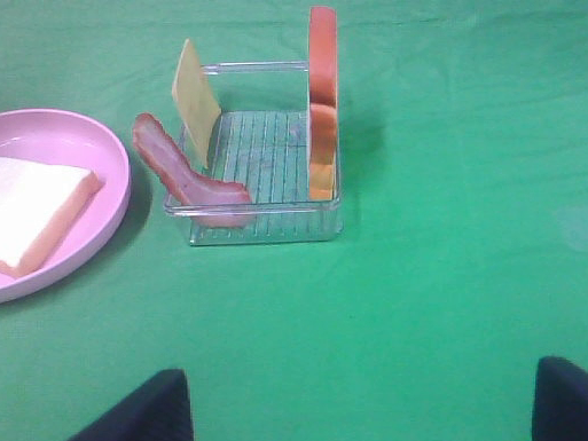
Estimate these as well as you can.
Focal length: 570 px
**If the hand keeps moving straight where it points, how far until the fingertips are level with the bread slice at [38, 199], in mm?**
343 mm

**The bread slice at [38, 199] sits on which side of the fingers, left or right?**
left

